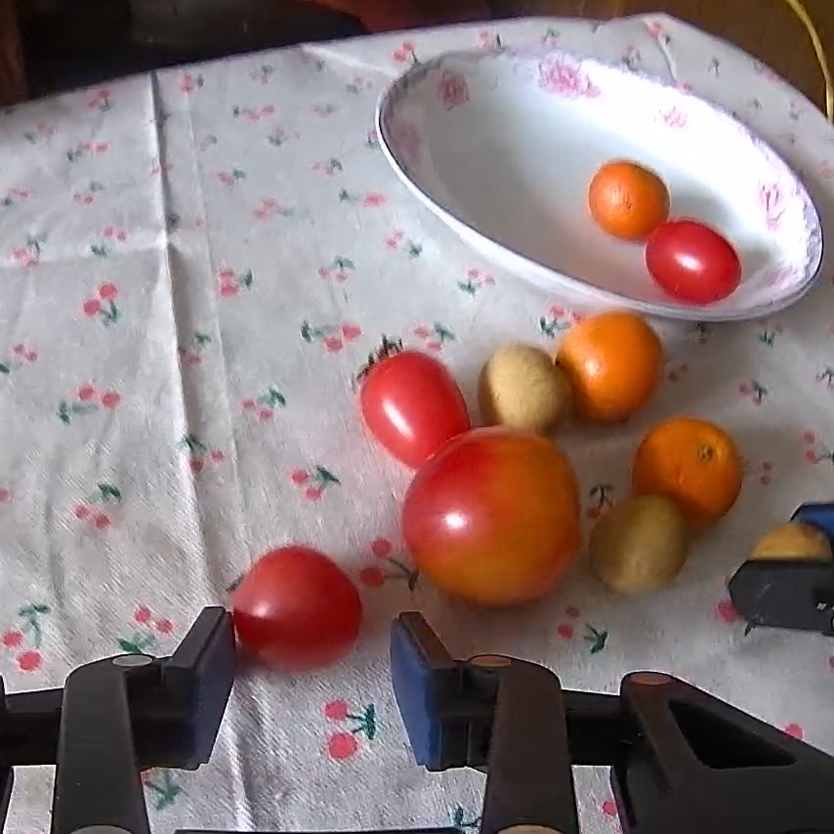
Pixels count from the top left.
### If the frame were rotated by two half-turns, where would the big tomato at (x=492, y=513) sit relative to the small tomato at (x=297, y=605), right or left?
Right

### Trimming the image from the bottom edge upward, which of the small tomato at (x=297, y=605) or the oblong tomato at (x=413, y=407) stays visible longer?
The oblong tomato

